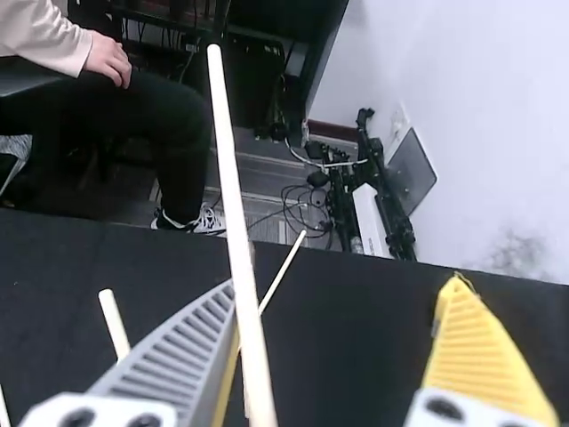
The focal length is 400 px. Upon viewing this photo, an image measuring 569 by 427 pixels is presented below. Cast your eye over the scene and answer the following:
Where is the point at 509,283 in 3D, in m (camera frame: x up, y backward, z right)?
(-0.099, -0.537, 0.311)

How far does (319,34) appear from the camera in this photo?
1.633 meters

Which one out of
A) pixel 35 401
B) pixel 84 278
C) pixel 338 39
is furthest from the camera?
pixel 338 39

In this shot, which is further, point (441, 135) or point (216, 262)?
point (441, 135)

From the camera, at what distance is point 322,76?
1683mm

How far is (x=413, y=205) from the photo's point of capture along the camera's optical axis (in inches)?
54.00

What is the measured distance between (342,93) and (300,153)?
0.308 m

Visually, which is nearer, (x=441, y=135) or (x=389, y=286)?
(x=389, y=286)

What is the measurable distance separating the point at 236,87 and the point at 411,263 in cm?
129.1

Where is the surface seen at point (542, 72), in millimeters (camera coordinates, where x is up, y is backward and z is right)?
(309, -916, 609)

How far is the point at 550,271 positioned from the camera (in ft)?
2.761

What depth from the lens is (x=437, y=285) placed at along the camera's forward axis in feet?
1.685

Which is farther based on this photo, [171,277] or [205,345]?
[171,277]

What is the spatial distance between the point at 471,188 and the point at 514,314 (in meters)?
0.671

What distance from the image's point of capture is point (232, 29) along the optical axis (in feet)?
5.144

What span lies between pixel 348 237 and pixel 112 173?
885 mm

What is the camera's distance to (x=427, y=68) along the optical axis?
1386 mm

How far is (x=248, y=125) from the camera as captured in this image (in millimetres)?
1802

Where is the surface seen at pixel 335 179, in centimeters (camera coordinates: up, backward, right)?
(11.8, -162.7, 24.7)

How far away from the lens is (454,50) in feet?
4.093

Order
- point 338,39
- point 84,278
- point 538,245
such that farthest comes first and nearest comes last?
point 338,39 → point 538,245 → point 84,278

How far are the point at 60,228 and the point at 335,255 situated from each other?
318 mm

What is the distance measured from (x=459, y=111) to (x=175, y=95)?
2.678 feet
